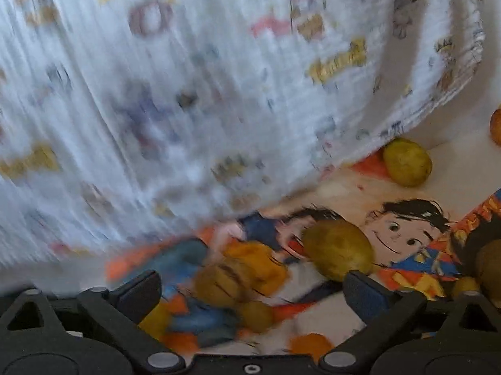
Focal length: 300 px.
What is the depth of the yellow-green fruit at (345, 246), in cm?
25.2
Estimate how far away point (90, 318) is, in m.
0.069
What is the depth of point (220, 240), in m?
0.327
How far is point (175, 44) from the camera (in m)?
0.209
